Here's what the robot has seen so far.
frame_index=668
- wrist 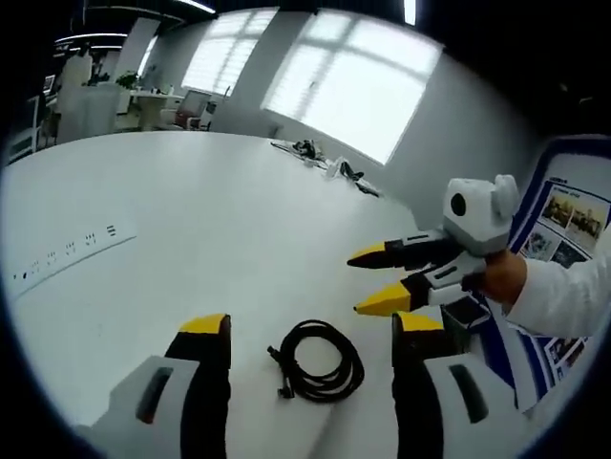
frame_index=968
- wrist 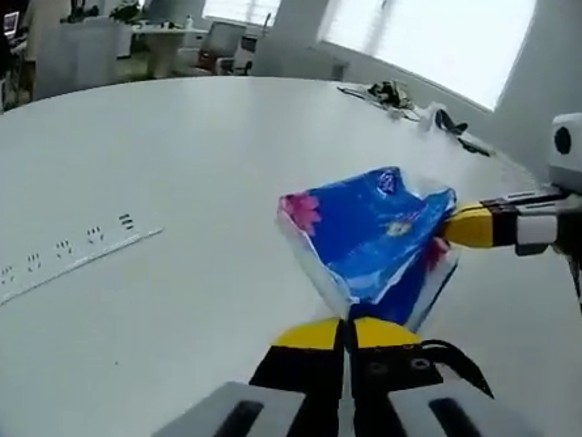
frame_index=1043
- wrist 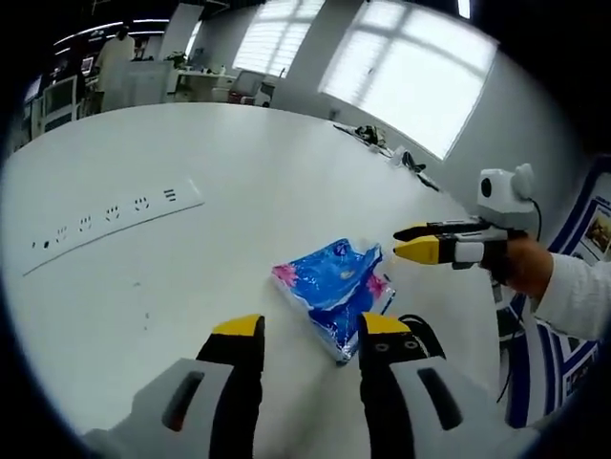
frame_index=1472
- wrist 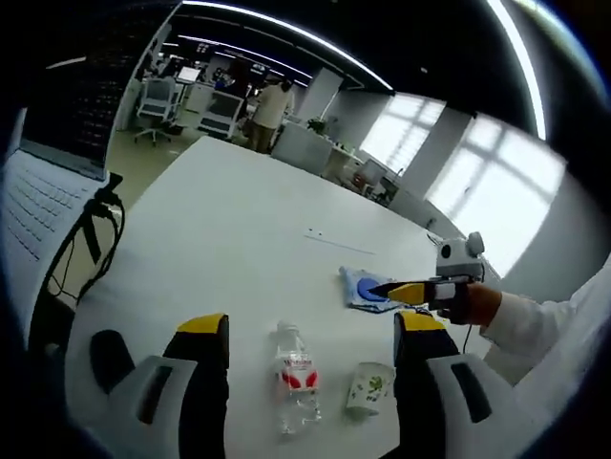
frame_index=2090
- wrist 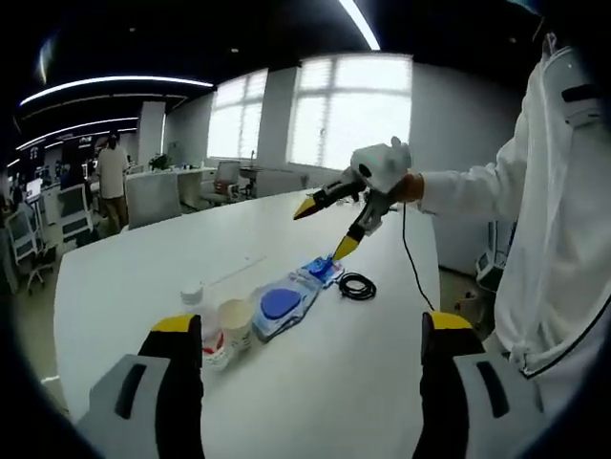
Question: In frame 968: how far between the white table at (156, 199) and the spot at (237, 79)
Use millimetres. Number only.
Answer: 724

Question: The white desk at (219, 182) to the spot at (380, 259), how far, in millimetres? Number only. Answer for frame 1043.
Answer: 245

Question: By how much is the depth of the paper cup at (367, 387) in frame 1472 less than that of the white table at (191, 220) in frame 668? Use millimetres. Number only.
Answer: 90

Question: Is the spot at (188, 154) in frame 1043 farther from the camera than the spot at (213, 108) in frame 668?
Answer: no

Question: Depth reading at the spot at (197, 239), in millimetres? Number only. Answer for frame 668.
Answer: 283

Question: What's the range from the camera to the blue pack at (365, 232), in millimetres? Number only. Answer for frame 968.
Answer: 153

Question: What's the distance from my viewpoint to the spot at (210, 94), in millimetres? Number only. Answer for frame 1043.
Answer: 2080

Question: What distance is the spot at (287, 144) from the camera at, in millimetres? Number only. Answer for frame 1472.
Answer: 1602

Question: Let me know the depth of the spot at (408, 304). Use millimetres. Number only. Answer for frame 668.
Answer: 141

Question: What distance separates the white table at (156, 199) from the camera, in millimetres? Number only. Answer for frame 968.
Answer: 307

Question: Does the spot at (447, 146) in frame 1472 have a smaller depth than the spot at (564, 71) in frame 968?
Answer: no

